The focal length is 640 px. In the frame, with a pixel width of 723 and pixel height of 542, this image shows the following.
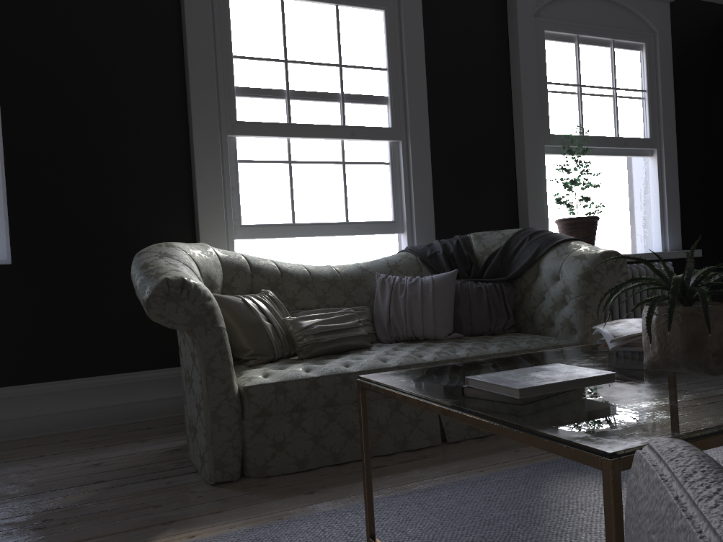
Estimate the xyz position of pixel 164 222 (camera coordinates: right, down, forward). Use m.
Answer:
(-1.34, -0.33, 4.35)

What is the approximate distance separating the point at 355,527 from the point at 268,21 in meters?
3.64

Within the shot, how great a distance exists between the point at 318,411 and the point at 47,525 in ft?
3.97

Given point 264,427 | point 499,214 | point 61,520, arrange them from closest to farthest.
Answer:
point 61,520
point 264,427
point 499,214

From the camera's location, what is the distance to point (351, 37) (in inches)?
192

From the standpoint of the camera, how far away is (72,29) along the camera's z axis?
4144 millimetres

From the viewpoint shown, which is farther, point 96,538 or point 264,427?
point 264,427

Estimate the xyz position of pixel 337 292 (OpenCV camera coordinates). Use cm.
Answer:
(-15, 14, 411)

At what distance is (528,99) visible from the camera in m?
5.48

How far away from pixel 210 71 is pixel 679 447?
442 centimetres

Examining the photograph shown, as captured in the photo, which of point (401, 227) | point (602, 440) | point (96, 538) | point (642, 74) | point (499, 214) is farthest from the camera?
point (642, 74)

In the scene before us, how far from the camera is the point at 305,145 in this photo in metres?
4.75

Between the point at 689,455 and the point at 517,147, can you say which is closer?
the point at 689,455

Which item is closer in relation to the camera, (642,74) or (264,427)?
(264,427)

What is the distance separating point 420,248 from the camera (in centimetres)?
451

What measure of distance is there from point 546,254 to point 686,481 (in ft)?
12.8

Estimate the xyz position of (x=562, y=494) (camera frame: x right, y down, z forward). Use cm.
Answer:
(77, 86, 244)

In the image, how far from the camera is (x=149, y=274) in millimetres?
2885

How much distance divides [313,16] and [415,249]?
1.88m

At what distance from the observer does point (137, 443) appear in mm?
3642

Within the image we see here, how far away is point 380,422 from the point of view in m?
3.12

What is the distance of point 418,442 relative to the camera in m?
3.17

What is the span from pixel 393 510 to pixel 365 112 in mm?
3286
